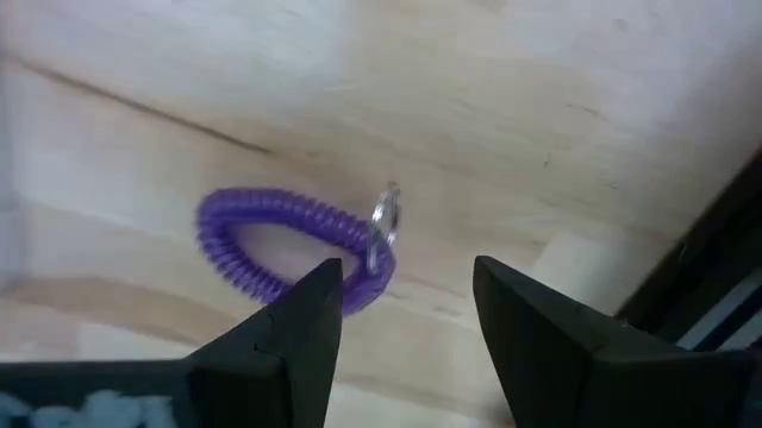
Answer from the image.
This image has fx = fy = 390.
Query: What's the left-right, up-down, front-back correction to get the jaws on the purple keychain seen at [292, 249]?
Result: 37 millimetres to the left; 4 millimetres up; 10 millimetres forward
